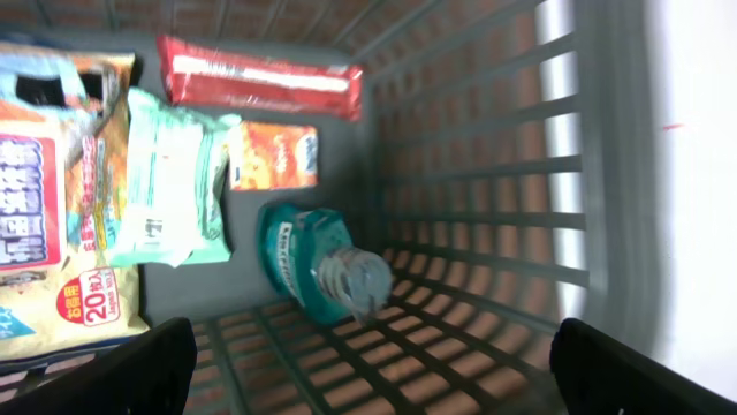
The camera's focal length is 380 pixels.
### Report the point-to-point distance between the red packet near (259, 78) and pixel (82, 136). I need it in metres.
0.139

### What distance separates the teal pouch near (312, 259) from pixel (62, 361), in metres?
0.186

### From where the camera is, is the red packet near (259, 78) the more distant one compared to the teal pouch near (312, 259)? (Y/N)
Y

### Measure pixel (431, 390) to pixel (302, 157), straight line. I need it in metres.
0.211

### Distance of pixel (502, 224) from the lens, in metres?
0.273

